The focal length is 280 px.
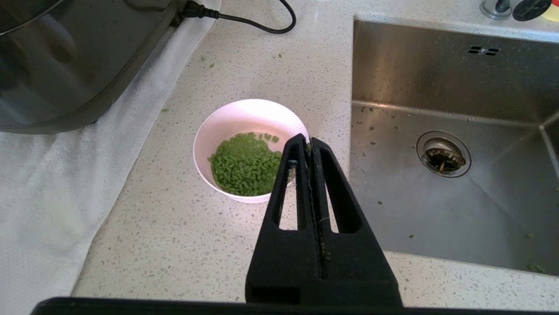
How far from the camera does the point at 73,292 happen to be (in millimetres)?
255

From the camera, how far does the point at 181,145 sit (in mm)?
331

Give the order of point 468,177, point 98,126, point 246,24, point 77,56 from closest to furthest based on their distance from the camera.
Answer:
point 77,56, point 98,126, point 246,24, point 468,177

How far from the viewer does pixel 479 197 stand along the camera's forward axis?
1.650 feet

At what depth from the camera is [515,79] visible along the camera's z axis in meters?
0.51

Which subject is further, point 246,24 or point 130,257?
point 246,24

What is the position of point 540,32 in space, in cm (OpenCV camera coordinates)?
(41.9, -20.3, 44.8)

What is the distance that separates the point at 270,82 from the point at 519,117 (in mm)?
545

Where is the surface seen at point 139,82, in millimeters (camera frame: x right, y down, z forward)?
(-184, -99, 363)

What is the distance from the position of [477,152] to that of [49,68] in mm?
666

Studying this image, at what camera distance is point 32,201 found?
0.969 feet

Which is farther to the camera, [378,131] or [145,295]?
[378,131]

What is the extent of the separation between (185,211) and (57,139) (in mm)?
180

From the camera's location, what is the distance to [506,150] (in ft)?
1.81

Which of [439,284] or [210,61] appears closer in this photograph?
[439,284]

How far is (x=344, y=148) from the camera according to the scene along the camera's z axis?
12.79 inches

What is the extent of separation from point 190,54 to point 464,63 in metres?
0.47

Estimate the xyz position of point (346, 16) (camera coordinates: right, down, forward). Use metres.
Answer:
(0.103, -0.223, 0.437)

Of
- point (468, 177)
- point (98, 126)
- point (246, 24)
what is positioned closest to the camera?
point (98, 126)

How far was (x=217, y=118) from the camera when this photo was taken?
0.29 metres

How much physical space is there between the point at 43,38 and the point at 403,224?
51.6 cm

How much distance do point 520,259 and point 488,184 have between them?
13.3 centimetres

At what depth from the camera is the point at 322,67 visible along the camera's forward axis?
384mm
